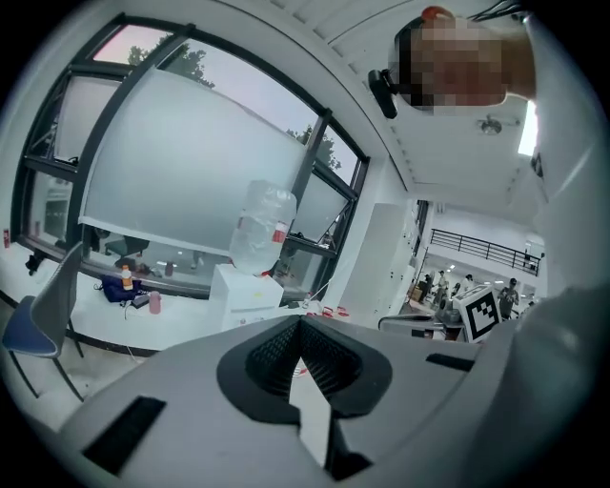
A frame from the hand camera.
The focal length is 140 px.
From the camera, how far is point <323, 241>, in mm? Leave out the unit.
2021
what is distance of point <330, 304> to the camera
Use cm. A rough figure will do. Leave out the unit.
180
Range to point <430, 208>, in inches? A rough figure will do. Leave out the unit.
189
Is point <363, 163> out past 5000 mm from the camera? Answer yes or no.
no
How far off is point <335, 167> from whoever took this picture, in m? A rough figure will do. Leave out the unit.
1.76
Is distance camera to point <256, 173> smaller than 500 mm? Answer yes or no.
no
